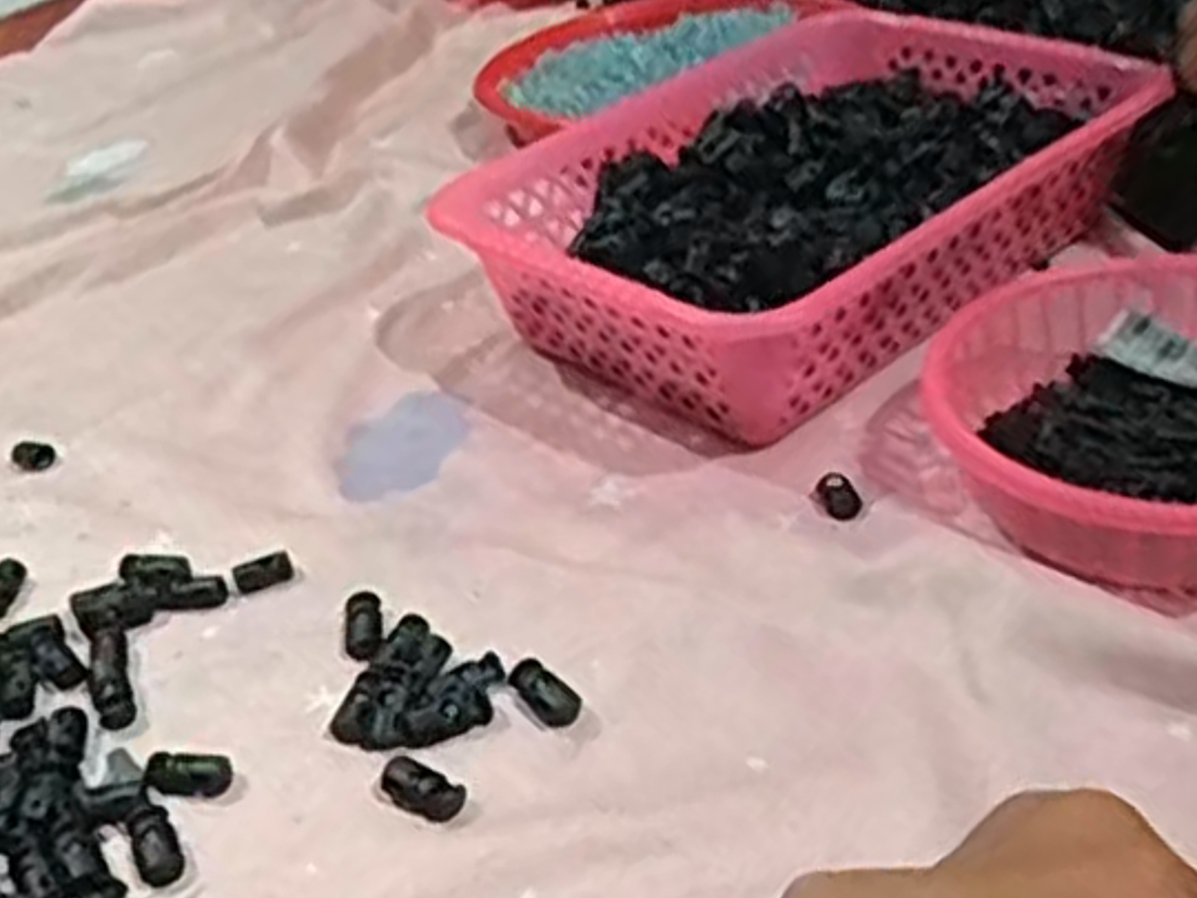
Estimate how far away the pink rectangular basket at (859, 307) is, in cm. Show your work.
Edge pixels: (531, 346), (1154, 66)
Real size ~ 33.0 cm
Size in the image = sqrt((1154 - 531)**2 + (346 - 66)**2) = 683 px
Focal length ~ 1400 px
Depth = focal length * real size / size in the image = 1400 * 33.0 / 683 = 67.6 cm
